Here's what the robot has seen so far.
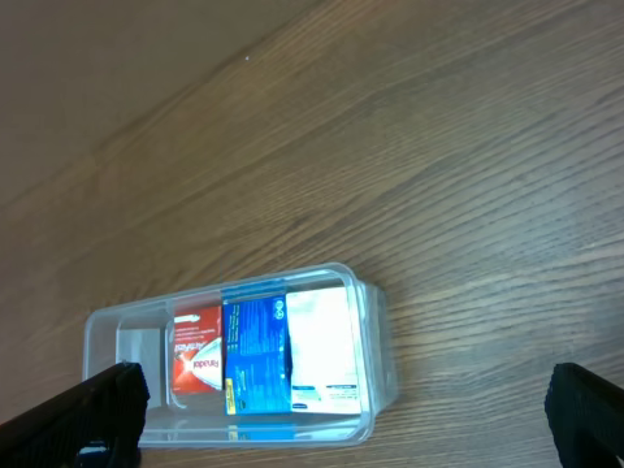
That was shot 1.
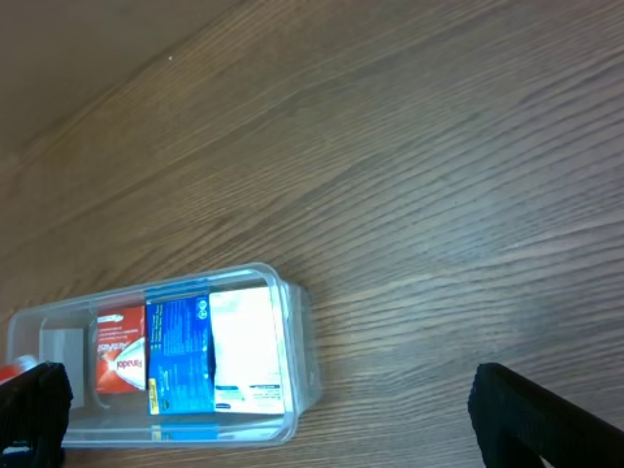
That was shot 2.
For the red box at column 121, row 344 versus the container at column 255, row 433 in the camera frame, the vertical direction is up.
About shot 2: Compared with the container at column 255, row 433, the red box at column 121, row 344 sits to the left in the photo.
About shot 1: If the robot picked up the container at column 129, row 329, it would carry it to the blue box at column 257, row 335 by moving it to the right in the frame.
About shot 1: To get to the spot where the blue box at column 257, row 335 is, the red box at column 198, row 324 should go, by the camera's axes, 73 millimeters to the right, 3 millimeters down and 41 millimeters back.
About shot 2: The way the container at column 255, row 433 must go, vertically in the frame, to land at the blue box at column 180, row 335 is up.
